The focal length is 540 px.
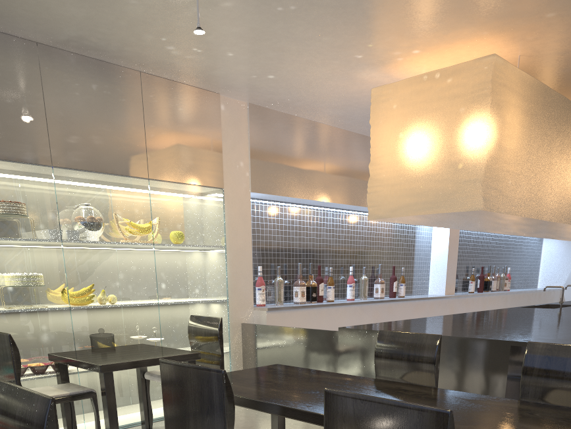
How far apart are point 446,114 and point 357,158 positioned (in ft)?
3.67

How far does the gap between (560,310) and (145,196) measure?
6.95ft

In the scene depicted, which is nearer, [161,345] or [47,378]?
[47,378]

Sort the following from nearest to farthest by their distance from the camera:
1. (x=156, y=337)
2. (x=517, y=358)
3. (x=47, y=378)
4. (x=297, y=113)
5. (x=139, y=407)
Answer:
1. (x=517, y=358)
2. (x=47, y=378)
3. (x=139, y=407)
4. (x=156, y=337)
5. (x=297, y=113)

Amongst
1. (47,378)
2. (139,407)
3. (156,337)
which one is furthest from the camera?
(156,337)

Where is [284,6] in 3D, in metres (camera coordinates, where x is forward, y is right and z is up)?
(1.74, 0.00, 0.49)

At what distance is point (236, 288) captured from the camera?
2.43 metres

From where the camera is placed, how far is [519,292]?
433 cm

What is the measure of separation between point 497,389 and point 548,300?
11.9 feet

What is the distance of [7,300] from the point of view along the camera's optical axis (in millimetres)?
1747

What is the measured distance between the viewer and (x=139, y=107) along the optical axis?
2.18 meters

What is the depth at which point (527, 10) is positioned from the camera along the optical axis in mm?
1771

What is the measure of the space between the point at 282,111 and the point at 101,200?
3.19ft

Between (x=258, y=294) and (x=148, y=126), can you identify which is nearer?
(x=148, y=126)

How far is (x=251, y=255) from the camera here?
2.50 metres

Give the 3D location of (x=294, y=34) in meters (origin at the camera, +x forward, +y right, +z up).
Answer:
(1.91, 0.03, 0.48)

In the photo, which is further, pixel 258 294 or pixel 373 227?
pixel 373 227

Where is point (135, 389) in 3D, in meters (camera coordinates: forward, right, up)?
(2.01, -0.58, -0.63)

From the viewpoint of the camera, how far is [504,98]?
192 centimetres

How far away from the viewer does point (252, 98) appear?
8.23 ft

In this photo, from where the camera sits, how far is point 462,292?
413 centimetres

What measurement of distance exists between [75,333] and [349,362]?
98cm

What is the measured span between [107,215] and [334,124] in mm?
1271
